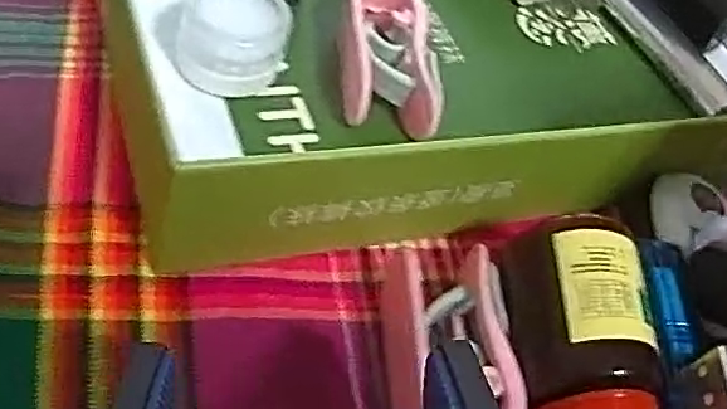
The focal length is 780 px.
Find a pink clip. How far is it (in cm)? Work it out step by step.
Location: (371, 27)
Edges: (339, 60), (431, 55)
Span in pixels = sqrt((431 - 339)^2 + (60 - 55)^2) = 92 px
True span ≈ 2.3 cm
Depth = focal length * true span / span in pixels = 780 * 2.3 / 92 = 19.5 cm
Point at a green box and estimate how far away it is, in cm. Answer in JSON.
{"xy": [218, 201], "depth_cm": 14.1}
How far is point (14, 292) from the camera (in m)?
0.147
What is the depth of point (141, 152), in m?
0.156
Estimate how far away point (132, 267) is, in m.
0.156
